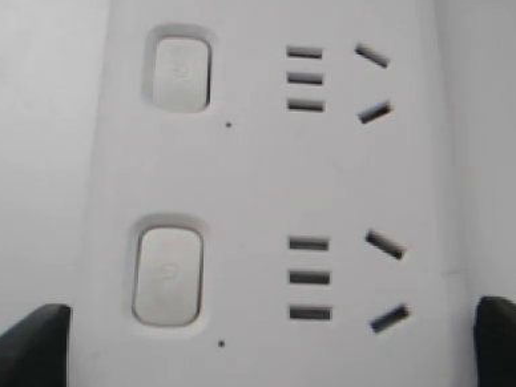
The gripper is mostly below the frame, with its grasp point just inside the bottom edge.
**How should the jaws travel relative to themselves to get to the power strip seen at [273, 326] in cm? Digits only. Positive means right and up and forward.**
[-0.1, 1.4, -0.6]

